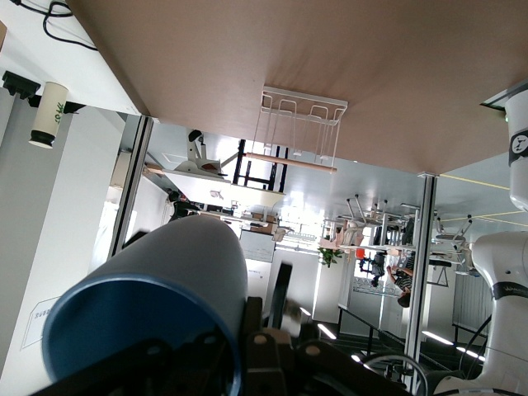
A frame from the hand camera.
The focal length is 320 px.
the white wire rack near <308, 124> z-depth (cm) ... 102.3
